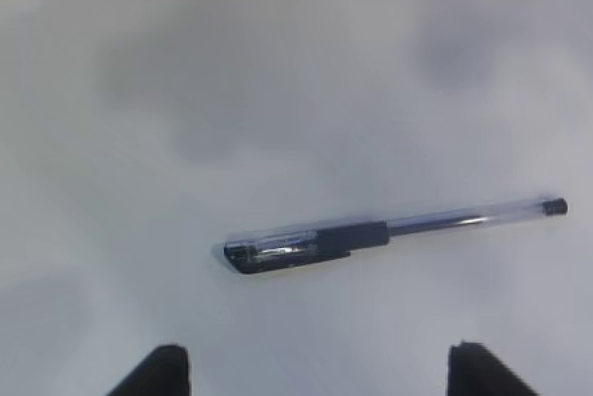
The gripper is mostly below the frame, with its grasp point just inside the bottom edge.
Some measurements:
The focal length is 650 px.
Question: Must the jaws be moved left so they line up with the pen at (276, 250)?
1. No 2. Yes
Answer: 2

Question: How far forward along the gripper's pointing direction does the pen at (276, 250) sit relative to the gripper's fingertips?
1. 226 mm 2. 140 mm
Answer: 2

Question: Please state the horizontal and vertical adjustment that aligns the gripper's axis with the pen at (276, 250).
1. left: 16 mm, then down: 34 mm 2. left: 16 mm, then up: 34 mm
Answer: 1

